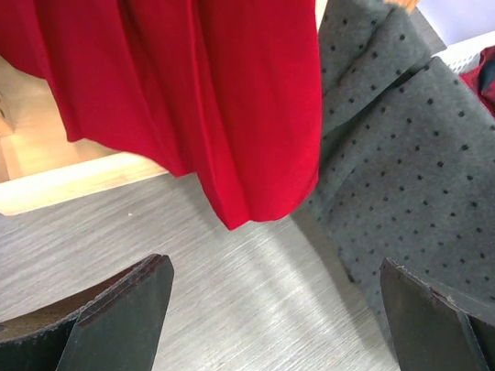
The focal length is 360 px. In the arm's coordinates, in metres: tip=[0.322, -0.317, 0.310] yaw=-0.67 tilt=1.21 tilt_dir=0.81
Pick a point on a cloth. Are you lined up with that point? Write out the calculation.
Cloth: at (203, 87)
Going straight down, the gripper lands at: (222, 316)
Gap right in the picture: about -0.036 m
Gap up in the picture: about 0.121 m
Picture right, in the arm's axes = (cos(yaw), sin(yaw)) = (cos(-0.67), sin(-0.67)) = (0.784, -0.621)
Picture up, in the arm's axes = (-sin(yaw), cos(yaw)) = (0.621, 0.784)
Move = gap right * picture right + gap up * picture up = -0.036 * (0.784, -0.621) + 0.121 * (0.621, 0.784) = (0.047, 0.117) m
New position = tip + move = (0.322, -0.317) + (0.047, 0.117) = (0.369, -0.200) m
Distance to move = sqrt(0.047^2 + 0.117^2) = 0.126 m
Lined up (within 0.02 m)? 0.126 >= 0.02, so no
